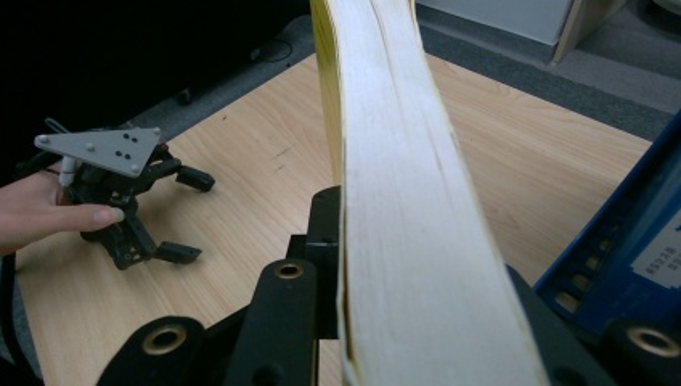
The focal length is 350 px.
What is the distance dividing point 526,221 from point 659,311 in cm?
16.5

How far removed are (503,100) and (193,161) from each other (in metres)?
0.412

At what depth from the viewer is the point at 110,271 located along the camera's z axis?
1.216 ft

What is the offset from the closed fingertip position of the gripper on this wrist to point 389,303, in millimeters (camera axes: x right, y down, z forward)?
(0, 12, -53)

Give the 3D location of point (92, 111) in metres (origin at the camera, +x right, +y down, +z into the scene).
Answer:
(-0.906, -0.297, 1.269)

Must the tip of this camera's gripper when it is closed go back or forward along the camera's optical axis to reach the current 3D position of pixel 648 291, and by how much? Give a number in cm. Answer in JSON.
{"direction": "forward", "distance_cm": 6.4}

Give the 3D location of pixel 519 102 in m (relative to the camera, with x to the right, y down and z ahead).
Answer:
(0.230, -0.116, 0.443)

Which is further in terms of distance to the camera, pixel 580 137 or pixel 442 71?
pixel 442 71

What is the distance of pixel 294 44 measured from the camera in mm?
1772

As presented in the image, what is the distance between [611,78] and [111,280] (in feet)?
5.445

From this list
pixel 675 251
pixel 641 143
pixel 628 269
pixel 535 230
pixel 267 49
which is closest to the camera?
pixel 675 251

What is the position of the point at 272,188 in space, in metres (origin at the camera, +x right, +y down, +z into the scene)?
(-0.079, -0.004, 0.410)

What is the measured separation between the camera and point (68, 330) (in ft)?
1.100

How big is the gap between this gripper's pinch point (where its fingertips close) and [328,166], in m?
0.311

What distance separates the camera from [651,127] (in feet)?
3.713

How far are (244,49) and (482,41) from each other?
108.2 centimetres

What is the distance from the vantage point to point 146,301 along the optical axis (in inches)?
13.51

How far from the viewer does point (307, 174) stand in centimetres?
41.6

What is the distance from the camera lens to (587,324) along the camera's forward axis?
22.6cm

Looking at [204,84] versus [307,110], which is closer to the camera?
[307,110]

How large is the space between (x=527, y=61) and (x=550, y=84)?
16.3 centimetres

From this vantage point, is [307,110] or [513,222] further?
[307,110]

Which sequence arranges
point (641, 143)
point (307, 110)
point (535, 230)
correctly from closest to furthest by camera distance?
point (535, 230) < point (641, 143) < point (307, 110)

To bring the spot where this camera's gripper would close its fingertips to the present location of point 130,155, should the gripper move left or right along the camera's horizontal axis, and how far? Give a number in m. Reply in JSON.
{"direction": "left", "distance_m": 0.187}

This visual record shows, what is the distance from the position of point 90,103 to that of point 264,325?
1.518 metres

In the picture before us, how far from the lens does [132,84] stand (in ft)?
4.321

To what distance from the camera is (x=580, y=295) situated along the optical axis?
0.285 metres
